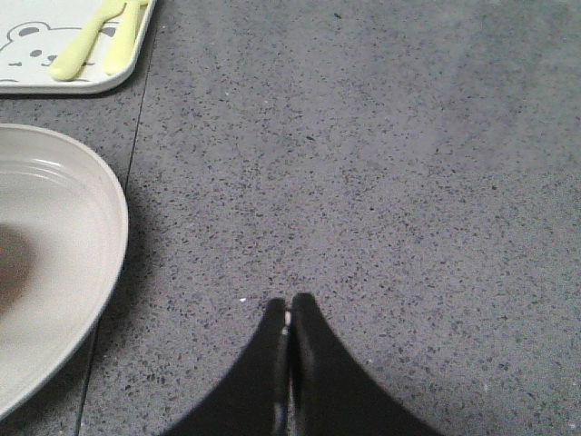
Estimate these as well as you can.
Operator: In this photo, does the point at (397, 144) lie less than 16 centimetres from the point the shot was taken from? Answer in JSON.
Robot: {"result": false}
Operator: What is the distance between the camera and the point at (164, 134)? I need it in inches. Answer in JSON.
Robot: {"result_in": 12.6}
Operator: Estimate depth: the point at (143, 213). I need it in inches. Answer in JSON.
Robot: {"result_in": 10.9}
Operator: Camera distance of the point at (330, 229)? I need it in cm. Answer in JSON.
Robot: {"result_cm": 27.1}
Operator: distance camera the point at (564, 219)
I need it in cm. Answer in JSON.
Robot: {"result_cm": 27.9}
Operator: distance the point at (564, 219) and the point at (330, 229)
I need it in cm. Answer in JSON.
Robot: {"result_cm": 14.5}
